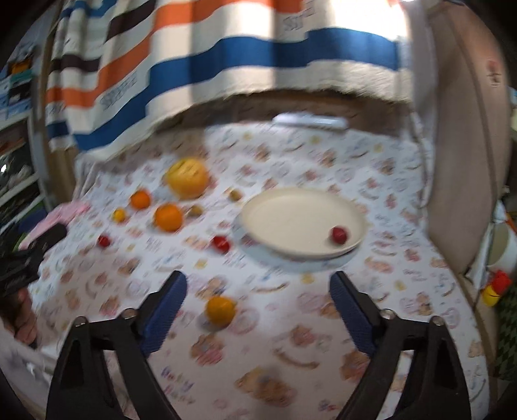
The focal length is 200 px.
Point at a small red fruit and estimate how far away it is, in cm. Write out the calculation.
Location: (219, 242)
Opposite edges: (214, 236), (228, 251)
Apparent span = sqrt((228 - 214)**2 + (251 - 236)**2) = 21 px
Actual span ~ 2.7 cm
Depth = focal length * actual span / apparent span = 200 * 2.7 / 21 = 25.7 cm
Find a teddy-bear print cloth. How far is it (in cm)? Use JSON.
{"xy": [286, 359], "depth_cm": 13.6}
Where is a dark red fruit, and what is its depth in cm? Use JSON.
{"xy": [103, 241], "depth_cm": 25.3}
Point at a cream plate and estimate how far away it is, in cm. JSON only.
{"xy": [291, 220], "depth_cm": 31.3}
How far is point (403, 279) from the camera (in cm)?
20.7
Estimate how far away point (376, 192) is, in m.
0.352
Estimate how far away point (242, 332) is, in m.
0.161
